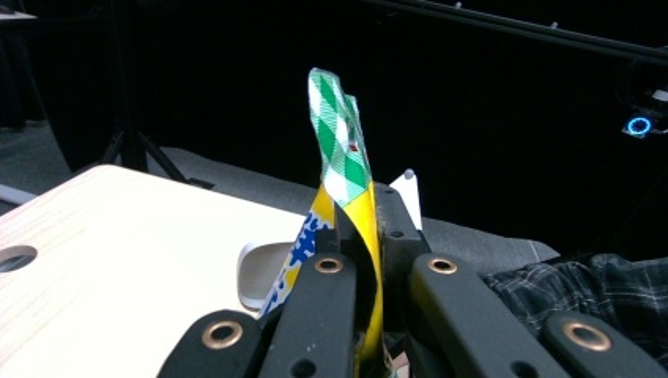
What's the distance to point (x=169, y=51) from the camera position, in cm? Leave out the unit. 141
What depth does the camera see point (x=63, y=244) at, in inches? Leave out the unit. 18
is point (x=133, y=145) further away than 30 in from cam yes
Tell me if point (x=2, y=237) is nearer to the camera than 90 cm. yes
